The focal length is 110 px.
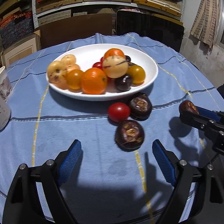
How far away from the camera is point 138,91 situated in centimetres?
15.5

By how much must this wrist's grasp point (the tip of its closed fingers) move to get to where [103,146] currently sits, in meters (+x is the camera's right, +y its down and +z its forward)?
(-0.017, 0.011, 0.009)

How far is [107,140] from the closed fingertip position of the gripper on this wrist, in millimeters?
20

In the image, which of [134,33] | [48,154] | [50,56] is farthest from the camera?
[134,33]

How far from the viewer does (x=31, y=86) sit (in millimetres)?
214

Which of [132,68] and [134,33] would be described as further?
[134,33]

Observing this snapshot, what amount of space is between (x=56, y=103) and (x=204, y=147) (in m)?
0.293

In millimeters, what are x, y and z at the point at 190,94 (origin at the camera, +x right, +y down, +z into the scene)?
(170, -39, 183)

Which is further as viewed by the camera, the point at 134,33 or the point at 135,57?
the point at 134,33

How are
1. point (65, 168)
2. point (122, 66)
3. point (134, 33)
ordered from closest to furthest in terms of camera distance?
point (65, 168), point (122, 66), point (134, 33)

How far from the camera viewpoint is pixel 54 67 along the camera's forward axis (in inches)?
5.81

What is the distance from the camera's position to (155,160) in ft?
0.418

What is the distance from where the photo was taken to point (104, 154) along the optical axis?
5.23 inches

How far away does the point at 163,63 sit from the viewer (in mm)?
298

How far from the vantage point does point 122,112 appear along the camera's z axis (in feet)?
0.480

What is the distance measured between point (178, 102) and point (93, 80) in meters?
0.172

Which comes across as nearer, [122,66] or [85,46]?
[122,66]

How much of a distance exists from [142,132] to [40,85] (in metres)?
0.253

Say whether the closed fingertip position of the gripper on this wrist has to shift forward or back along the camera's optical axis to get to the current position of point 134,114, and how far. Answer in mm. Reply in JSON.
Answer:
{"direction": "forward", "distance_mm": 31}

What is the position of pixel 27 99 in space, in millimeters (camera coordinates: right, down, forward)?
(-199, -30, 188)

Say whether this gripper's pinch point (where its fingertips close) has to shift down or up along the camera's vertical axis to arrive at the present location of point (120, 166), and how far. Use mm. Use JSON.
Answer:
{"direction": "down", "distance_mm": 33}

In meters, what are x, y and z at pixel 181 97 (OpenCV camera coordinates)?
(0.152, -0.032, 0.196)

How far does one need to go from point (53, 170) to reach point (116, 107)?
0.369ft

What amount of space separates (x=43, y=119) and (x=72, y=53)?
21.3cm

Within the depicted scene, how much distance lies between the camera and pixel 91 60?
0.901 ft

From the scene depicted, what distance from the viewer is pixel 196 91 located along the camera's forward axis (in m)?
0.221
